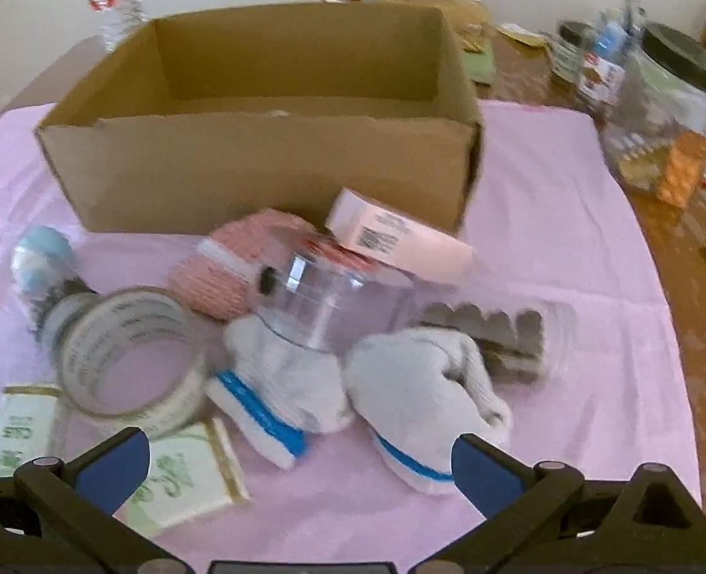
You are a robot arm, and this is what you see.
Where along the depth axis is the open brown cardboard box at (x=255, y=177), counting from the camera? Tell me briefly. 283 millimetres.
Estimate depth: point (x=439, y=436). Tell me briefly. Estimated at 194 millimetres.
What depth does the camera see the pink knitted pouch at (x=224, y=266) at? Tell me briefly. 273 millimetres or so.
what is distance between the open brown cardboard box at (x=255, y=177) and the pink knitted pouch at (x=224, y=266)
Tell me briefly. They're about 59 millimetres apart.
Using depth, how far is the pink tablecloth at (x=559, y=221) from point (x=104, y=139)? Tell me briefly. Somewhere around 336 millimetres.
